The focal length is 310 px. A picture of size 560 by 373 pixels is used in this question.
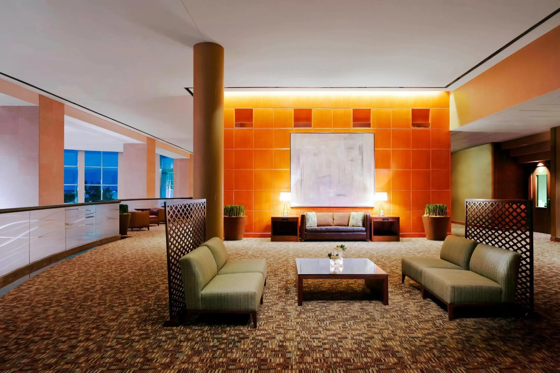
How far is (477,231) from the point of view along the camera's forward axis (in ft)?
13.5

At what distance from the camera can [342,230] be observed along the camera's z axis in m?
8.06

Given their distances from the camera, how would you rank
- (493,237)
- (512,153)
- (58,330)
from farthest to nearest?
(512,153) > (493,237) > (58,330)

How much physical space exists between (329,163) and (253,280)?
19.1 ft

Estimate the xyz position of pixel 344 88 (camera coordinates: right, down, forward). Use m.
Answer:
(1.71, -2.61, 8.16)

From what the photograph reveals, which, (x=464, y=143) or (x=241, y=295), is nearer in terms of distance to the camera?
(x=241, y=295)

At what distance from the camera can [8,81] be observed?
7.17m

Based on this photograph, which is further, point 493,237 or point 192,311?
point 493,237

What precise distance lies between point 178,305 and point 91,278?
2405mm

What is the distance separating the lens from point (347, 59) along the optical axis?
627 centimetres

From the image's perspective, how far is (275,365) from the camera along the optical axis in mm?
2377

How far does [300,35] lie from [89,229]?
6.56 metres

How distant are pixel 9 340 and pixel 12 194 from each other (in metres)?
7.12

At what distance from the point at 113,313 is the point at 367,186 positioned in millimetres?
6917

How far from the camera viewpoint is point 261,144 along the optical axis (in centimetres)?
872

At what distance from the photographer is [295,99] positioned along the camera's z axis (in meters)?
8.69

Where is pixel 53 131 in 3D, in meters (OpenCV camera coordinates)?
(-6.39, -1.54, 8.66)

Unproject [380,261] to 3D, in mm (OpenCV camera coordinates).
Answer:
(1928, 1429, 5855)

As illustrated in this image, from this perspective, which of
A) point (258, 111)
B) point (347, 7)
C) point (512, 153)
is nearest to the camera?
point (347, 7)

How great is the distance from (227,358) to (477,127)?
8906 mm

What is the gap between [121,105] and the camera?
30.6 feet

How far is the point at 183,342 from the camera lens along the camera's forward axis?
9.03 ft

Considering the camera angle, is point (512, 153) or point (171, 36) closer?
point (171, 36)
